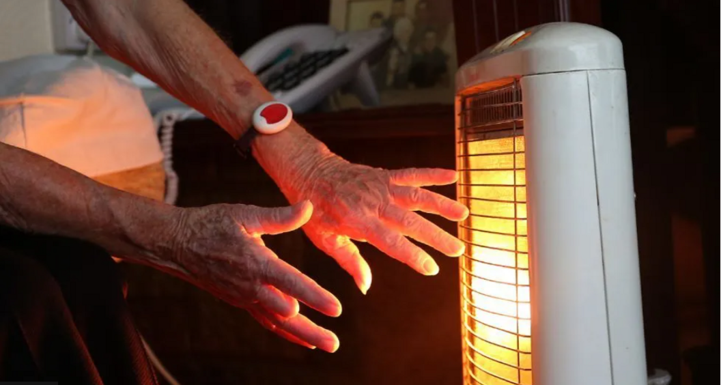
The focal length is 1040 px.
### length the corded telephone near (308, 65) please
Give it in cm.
23.0

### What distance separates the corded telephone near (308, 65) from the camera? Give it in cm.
94.1

